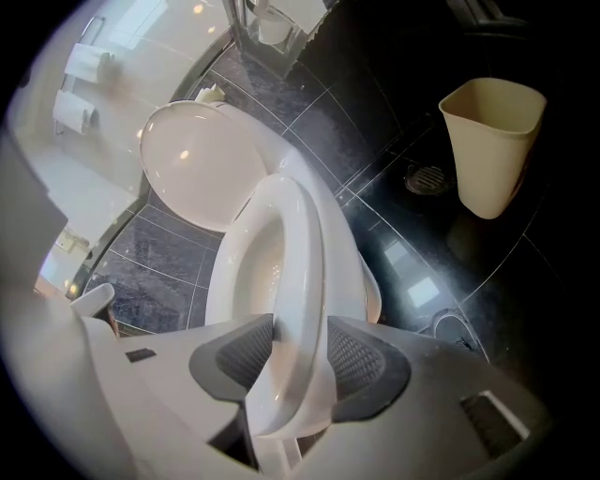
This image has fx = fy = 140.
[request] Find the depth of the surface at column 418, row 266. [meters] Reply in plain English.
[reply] The distance from the camera to the surface at column 418, row 266 is 0.361 meters.
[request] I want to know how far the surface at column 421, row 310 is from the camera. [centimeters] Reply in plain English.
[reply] Along the camera's viewing axis, the surface at column 421, row 310 is 31.1 centimeters out.
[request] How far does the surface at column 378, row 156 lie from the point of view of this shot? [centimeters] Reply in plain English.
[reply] The surface at column 378, row 156 appears at a camera distance of 63.0 centimeters.
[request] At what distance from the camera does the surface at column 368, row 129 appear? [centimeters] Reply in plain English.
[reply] In this image, the depth of the surface at column 368, row 129 is roughly 53.3 centimeters.
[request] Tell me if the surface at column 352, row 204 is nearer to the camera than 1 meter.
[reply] Yep.
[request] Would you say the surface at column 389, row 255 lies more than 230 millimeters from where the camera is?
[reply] Yep.
